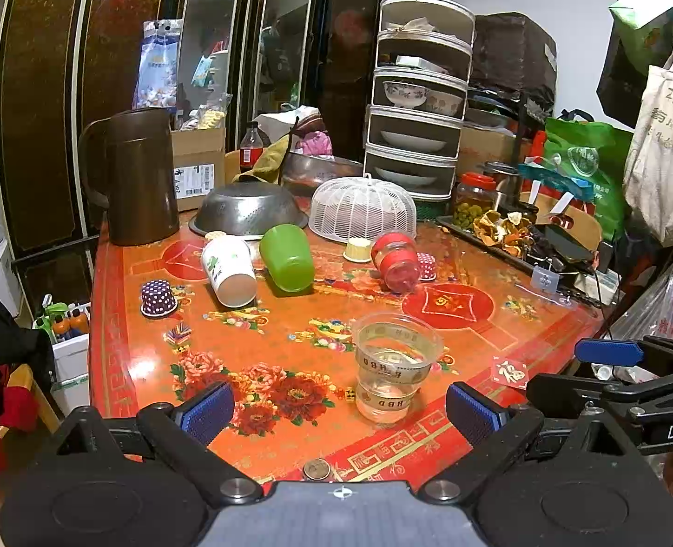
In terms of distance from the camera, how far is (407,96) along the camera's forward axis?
0.683 meters

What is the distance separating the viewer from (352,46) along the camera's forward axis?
1.297m

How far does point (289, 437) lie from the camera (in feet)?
0.853

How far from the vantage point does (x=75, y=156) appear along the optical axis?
0.872 metres

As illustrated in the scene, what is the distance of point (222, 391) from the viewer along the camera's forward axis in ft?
0.401

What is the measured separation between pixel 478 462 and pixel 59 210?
4.373 feet

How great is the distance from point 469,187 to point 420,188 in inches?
5.40

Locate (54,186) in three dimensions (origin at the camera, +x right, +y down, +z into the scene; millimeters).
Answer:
(-960, -327, 863)

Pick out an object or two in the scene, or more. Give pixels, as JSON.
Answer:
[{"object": "clear cup", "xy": [394, 367]}]

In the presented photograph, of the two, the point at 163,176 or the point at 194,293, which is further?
the point at 163,176

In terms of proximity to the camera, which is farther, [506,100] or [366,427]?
[506,100]

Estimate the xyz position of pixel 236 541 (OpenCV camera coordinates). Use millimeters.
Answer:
(-16, 42, 41)

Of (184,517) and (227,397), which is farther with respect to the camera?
(227,397)

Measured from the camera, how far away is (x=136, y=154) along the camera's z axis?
0.519 m

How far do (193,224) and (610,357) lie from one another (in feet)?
2.305

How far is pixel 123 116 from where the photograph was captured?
0.485 meters

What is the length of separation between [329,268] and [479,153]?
82.5 cm

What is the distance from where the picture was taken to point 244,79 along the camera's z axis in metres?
1.135
